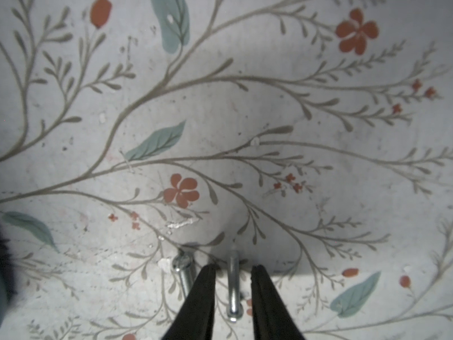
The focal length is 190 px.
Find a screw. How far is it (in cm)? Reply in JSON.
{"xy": [235, 310], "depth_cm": 9.8}
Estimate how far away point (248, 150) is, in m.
0.083
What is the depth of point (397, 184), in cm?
8.8
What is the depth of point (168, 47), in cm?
7.2
